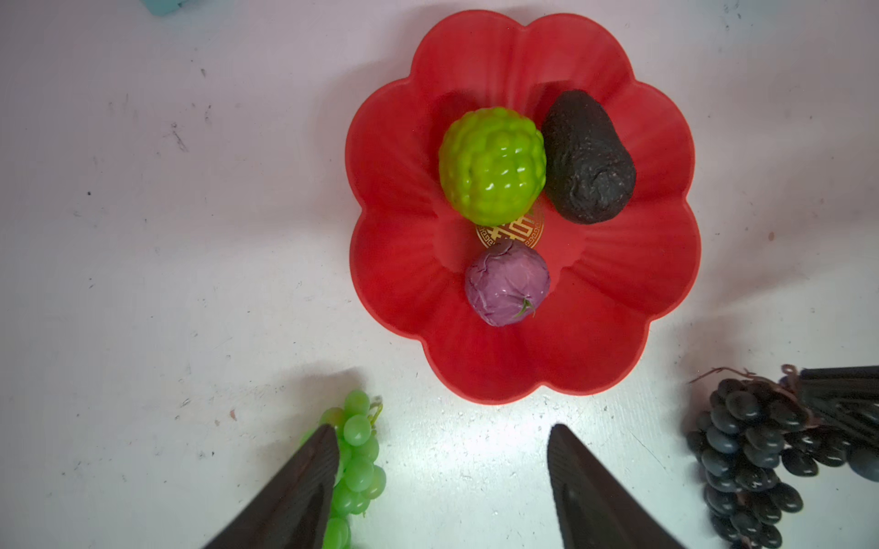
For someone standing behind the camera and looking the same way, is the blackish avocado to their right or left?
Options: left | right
right
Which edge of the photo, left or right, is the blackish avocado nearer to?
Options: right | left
right
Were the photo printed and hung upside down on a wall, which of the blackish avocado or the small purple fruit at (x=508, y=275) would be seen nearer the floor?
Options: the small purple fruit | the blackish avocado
the blackish avocado
